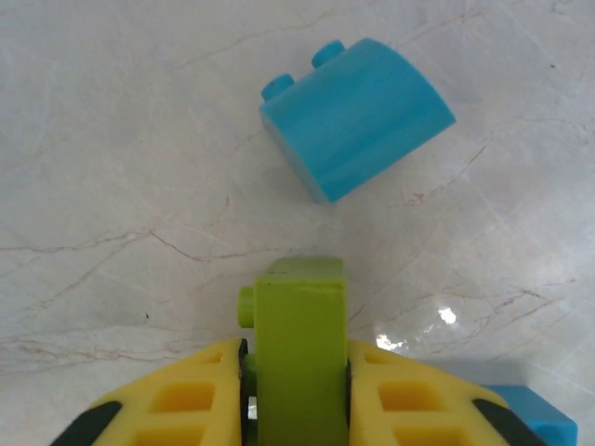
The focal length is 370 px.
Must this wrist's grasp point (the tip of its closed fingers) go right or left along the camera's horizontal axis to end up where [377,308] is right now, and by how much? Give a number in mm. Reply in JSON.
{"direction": "right", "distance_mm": 24}

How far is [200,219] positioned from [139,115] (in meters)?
0.034

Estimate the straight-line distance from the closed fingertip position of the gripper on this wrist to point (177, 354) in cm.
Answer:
3.7

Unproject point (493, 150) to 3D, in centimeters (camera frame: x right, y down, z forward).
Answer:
(5.9, -2.2, 10.6)

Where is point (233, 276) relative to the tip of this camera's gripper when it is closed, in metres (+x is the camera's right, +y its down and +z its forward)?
(-0.018, -0.020, 0.013)

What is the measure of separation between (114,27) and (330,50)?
6.1cm

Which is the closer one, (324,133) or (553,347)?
(324,133)

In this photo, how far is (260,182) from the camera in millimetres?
105

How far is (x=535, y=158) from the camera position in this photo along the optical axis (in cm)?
10.7

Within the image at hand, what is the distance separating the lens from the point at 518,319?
0.358 feet

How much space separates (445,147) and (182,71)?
7.8 centimetres

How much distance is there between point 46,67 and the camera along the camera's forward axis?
101 mm

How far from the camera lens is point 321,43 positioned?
10.3 centimetres

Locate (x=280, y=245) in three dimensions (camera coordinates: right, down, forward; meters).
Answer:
(-0.003, 0.006, 0.106)

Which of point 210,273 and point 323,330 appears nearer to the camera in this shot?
point 323,330

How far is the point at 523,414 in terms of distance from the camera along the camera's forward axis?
0.094 metres

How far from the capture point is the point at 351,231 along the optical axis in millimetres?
106

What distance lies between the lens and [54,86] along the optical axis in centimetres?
10.2

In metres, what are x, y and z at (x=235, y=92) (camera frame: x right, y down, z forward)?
(-0.016, -0.037, 0.103)

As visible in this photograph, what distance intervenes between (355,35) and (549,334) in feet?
0.349

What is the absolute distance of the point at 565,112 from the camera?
10.6 cm

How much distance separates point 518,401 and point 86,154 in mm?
140

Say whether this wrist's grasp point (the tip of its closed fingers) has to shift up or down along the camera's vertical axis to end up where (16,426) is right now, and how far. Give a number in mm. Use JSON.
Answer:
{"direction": "down", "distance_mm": 24}

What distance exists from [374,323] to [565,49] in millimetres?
98
